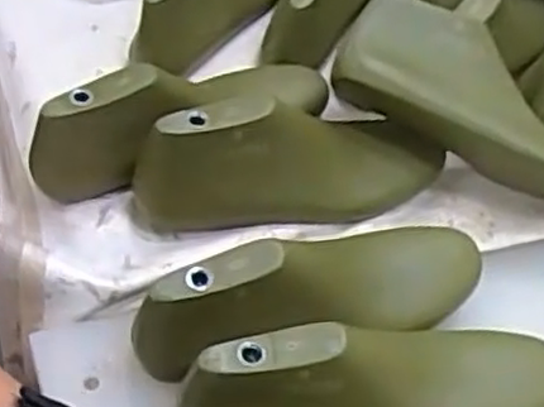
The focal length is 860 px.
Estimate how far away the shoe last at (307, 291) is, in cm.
57.4
